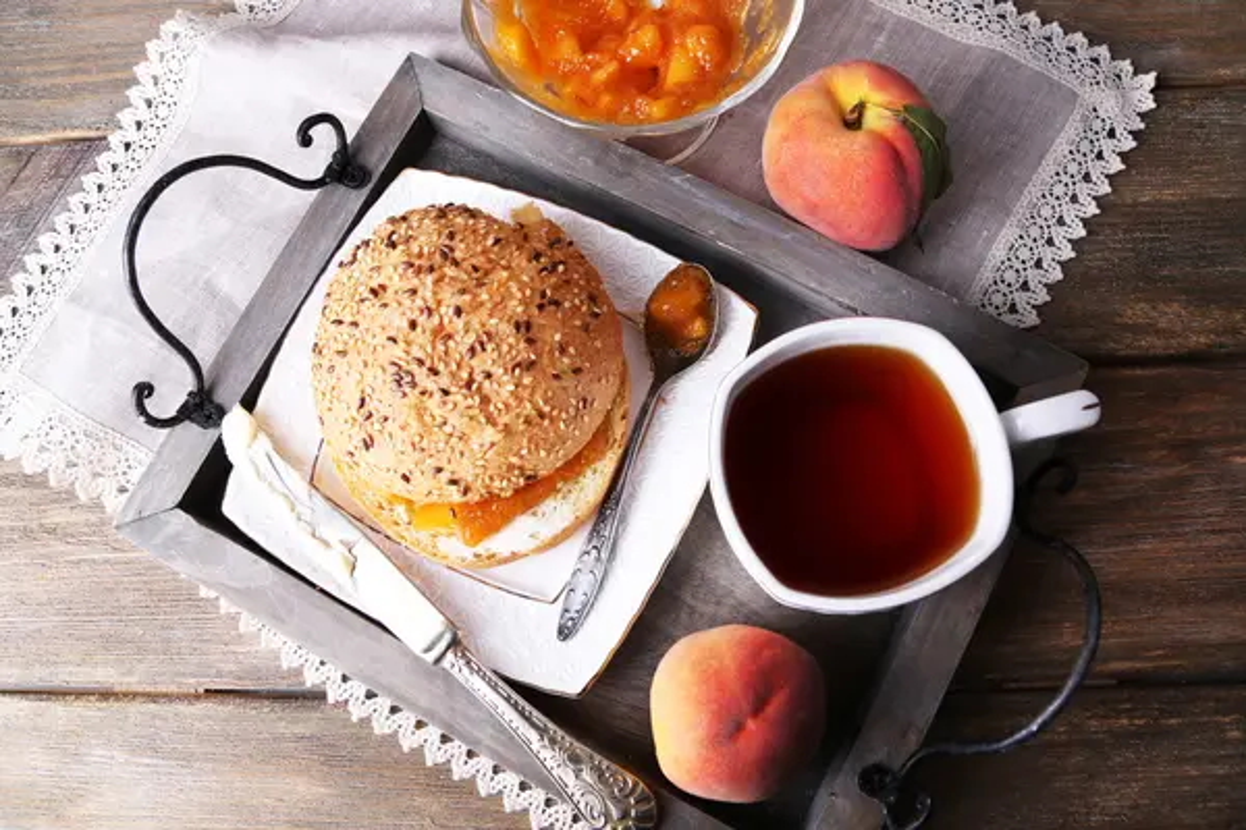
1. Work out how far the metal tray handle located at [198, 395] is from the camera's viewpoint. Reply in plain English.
From the lens, the metal tray handle located at [198, 395] is about 60.1 centimeters away.
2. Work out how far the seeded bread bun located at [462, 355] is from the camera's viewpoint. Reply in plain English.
From the lens, the seeded bread bun located at [462, 355] is about 56.6 centimeters away.
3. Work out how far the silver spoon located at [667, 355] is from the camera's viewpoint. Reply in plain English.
From the lens, the silver spoon located at [667, 355] is about 59.6 centimeters away.
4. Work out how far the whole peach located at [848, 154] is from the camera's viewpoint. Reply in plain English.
From the lens, the whole peach located at [848, 154] is about 59.0 centimeters away.
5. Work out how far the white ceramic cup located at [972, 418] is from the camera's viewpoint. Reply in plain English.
From the lens, the white ceramic cup located at [972, 418] is about 54.2 centimeters away.
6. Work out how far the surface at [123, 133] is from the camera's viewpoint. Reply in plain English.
From the lens, the surface at [123, 133] is about 67.5 centimeters away.
